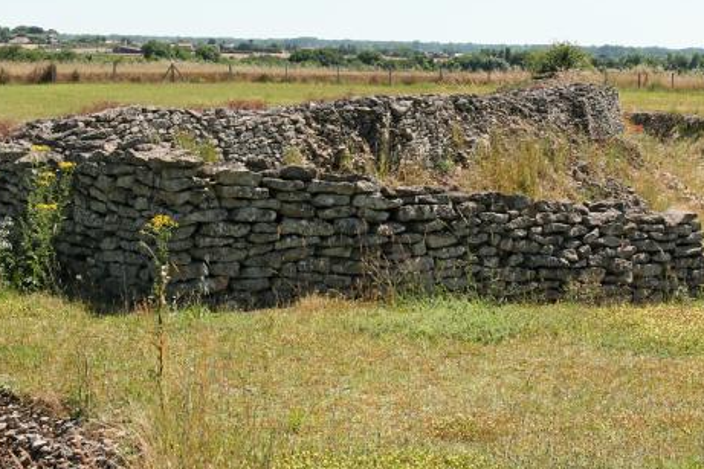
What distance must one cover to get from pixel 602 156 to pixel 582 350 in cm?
1445

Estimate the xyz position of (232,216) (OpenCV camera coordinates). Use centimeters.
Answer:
(-128, -20, 1063)

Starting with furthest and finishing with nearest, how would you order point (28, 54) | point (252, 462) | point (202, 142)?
point (28, 54), point (202, 142), point (252, 462)

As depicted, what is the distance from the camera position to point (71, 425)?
7152mm

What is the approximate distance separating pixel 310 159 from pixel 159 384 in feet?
38.1

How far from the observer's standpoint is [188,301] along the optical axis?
10.5 m

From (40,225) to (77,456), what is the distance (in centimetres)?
485

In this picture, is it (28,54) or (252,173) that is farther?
(28,54)

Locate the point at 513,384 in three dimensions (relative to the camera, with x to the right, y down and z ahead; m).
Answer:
(1.35, 1.24, 8.31)

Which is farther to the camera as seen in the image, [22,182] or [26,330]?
[22,182]

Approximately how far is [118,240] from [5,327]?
6.35 feet

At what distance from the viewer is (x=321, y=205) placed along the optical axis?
35.6ft

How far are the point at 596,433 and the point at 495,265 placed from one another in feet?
14.4

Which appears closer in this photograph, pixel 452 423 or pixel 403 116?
pixel 452 423

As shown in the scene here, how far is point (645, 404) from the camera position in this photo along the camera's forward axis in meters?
7.75

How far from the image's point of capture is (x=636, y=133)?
2922 centimetres

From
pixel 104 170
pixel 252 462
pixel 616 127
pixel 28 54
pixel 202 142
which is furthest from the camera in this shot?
pixel 28 54

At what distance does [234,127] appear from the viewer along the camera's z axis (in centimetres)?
1779

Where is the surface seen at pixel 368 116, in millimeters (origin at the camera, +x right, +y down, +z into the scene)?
(320, -2242, 18700)

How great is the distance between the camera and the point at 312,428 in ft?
23.4

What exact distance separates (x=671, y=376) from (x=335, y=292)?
3.82 meters

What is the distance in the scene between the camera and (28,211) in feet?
37.1

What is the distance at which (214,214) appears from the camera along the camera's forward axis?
415 inches
